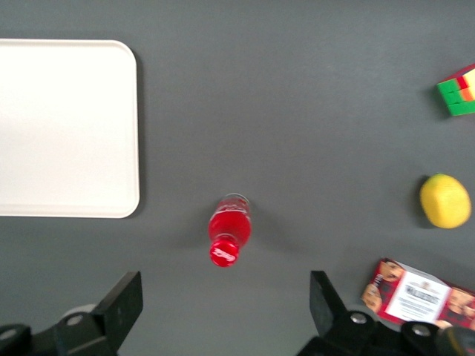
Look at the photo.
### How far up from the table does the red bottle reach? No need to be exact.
171 mm

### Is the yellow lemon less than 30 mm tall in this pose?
no

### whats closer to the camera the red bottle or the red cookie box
the red bottle

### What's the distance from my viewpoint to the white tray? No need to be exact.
435 mm

